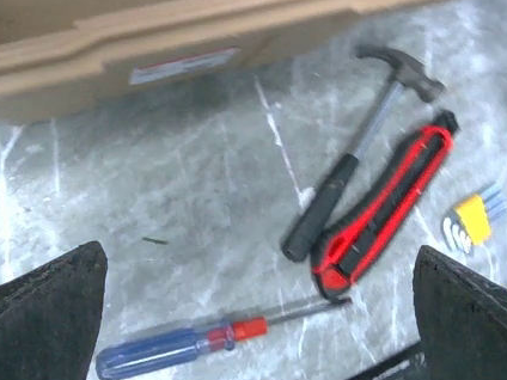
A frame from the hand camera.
<question>In a 1x2 grid whose cells are indexed by decreasing x, which cell contains the blue screwdriver at (x=145, y=355), column 1 or column 0?
(A) column 1
(B) column 0</question>
<answer>(A)</answer>
<question>If you kept only the pixel columns with index above width / 2, would the part of the box at (x=4, y=8) still be visible?
(A) yes
(B) no</question>
<answer>(B)</answer>
